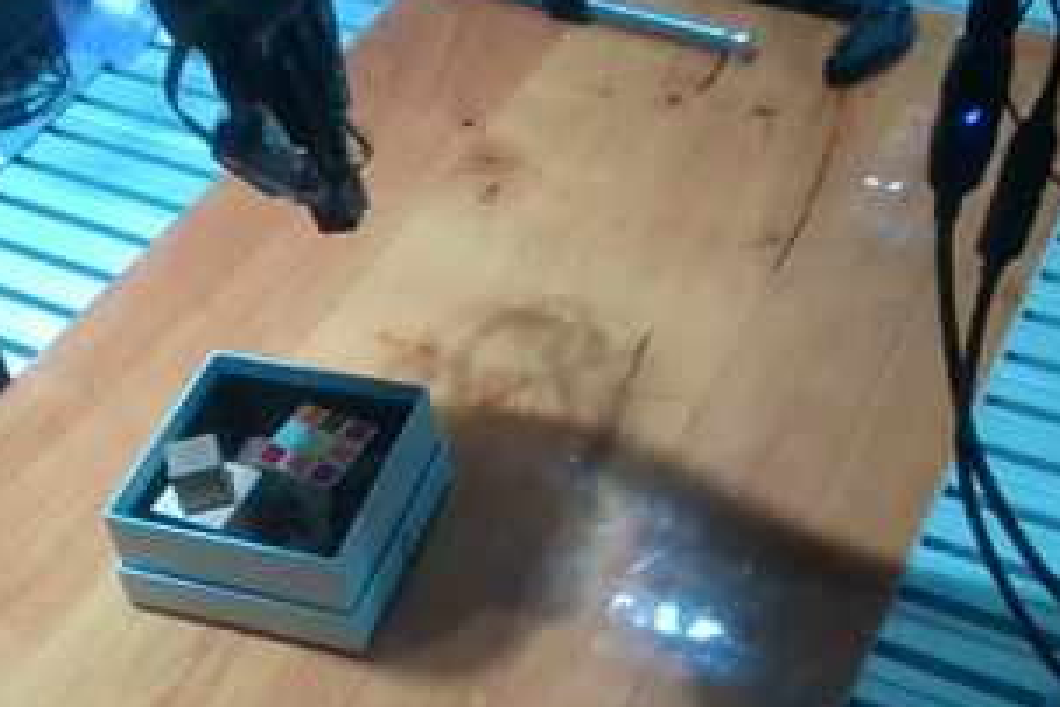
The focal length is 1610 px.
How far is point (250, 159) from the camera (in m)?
0.744
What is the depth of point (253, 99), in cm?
74.2
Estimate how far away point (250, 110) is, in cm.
74.5
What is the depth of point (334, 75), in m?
0.813
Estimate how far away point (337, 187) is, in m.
0.809
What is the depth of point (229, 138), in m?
0.737
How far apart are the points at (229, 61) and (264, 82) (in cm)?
2.0
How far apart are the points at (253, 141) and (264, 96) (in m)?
0.028
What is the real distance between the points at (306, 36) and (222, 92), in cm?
5.4
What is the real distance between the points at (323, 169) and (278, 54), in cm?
6.3
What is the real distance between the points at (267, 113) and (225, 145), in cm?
3.2
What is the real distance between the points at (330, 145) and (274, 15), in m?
0.100
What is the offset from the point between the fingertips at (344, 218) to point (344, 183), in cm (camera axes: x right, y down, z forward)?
0.1, -1.6, -0.9
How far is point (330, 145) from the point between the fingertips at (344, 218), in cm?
4.1
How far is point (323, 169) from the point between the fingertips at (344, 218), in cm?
4.9
